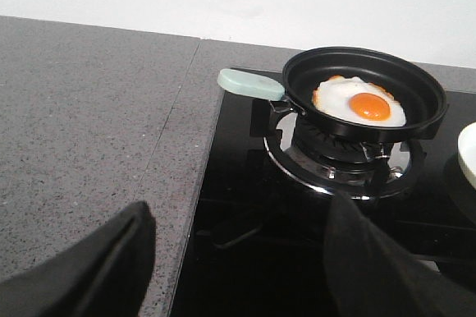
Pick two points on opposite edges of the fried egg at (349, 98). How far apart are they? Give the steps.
Physical size ≈ 9.3 cm
Edges: (313, 90), (403, 110)
Size in pixels = √((403 - 313)² + (110 - 90)²) = 92 px
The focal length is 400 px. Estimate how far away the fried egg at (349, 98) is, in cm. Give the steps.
Depth = focal length × physical size / size in pixels = 400 × 9.3 / 92 = 40.4 cm
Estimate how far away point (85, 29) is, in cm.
68.2
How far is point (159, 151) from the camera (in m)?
0.44
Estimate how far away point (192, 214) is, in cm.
37.0
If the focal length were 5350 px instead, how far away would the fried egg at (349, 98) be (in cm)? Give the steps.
Depth = focal length × physical size / size in pixels = 5350 × 9.3 / 92 = 540.8 cm
